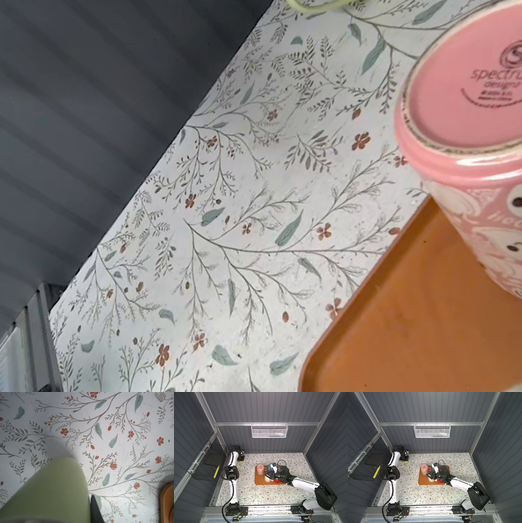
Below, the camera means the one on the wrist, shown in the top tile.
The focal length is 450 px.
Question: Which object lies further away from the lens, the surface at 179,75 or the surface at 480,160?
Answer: The surface at 179,75

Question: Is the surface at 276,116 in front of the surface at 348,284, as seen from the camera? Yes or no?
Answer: No

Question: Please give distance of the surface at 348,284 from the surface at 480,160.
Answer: ~6.7 in

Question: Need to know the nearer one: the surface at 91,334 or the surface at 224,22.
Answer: The surface at 91,334

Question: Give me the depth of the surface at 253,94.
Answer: ~20.8 in

